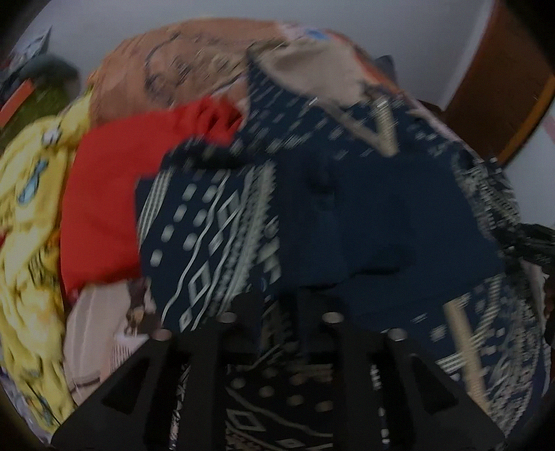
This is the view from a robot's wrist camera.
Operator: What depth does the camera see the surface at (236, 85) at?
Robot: around 305 mm
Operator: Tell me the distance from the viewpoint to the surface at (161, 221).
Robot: around 146 mm
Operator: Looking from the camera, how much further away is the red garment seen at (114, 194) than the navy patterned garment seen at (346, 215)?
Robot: around 31 mm
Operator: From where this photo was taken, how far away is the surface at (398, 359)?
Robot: around 52 mm
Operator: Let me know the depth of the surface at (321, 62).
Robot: around 212 mm
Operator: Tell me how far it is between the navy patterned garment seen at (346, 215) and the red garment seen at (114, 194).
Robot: around 234 mm
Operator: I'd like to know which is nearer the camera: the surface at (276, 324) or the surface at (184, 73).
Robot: the surface at (276, 324)
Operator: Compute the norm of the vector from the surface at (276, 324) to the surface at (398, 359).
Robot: around 82 mm
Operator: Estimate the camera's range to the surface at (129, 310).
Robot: around 151 mm
